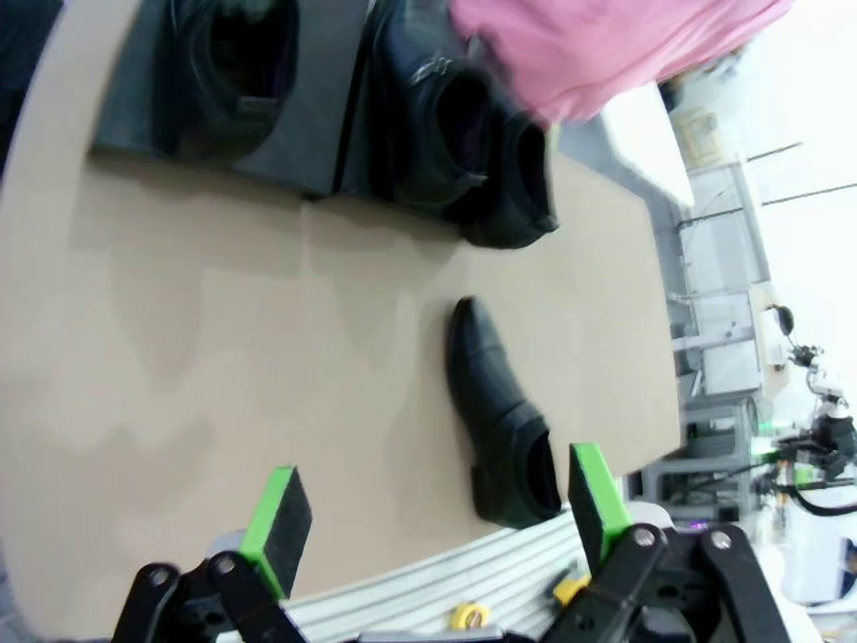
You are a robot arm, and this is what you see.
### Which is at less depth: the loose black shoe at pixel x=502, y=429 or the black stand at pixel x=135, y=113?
The black stand is nearer the lens.

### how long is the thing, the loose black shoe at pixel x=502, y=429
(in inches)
Maybe 10.5 inches.

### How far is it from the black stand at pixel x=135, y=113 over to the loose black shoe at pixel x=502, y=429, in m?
My estimate is 0.450 meters.

